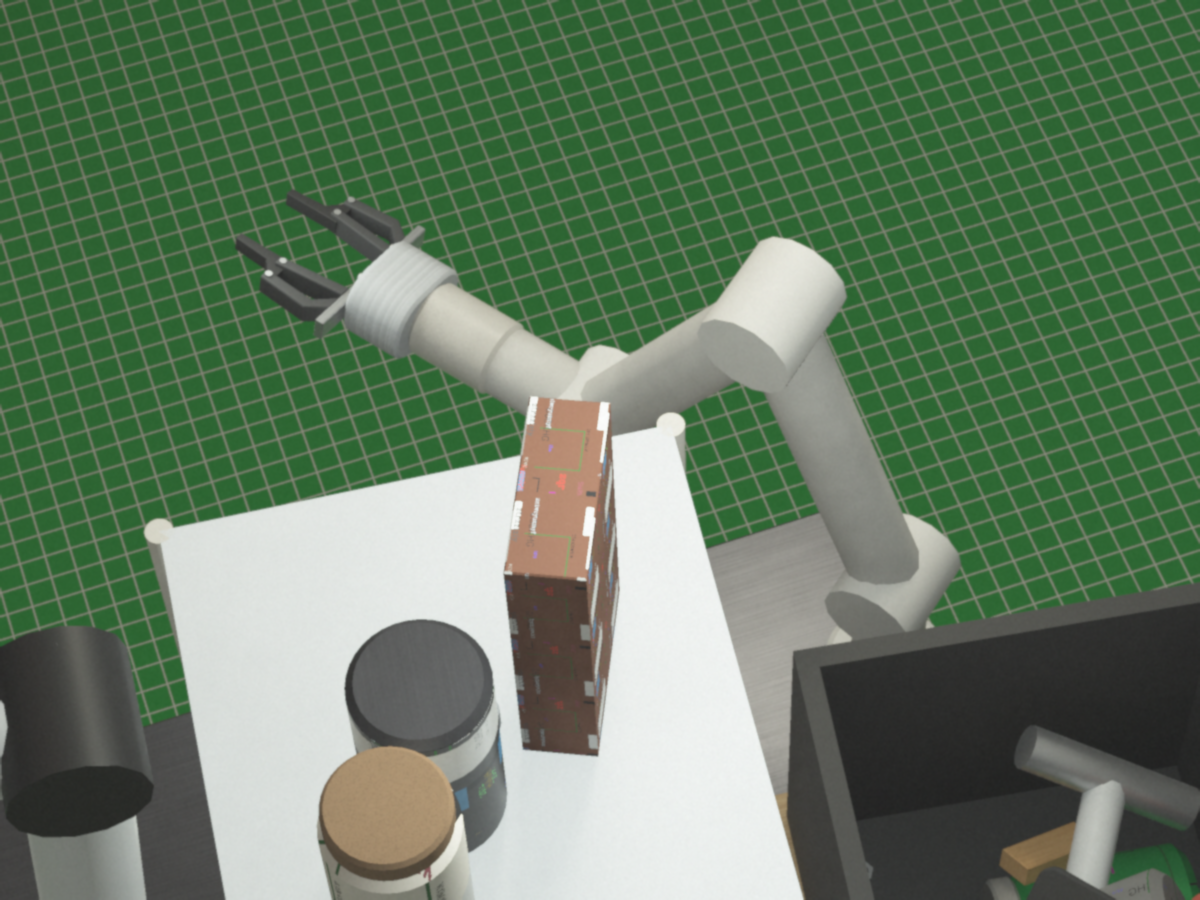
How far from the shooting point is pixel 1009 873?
2032 mm

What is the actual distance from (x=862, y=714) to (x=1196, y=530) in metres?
1.379

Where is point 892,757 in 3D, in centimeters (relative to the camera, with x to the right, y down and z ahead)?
(17.7, 18.6, 206.7)

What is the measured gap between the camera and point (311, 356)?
3.456 m

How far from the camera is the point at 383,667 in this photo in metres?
1.509

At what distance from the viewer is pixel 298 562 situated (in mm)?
1678

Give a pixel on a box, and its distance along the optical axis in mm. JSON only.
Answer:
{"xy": [563, 575], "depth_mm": 1472}

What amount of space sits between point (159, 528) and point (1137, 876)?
2.043 ft

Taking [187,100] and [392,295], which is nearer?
[392,295]

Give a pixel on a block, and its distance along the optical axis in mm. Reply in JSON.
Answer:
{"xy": [1038, 854], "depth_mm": 2029}

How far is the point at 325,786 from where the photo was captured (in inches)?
56.99

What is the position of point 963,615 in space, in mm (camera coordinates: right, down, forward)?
(348, 159, 3280)

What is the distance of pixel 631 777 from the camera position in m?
1.612

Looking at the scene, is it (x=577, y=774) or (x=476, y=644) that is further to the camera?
(x=577, y=774)

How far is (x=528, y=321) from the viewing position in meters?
3.470

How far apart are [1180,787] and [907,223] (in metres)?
1.569

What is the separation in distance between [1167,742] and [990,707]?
5.88 inches

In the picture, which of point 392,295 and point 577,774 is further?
point 392,295

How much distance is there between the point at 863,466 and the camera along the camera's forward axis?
1981 mm
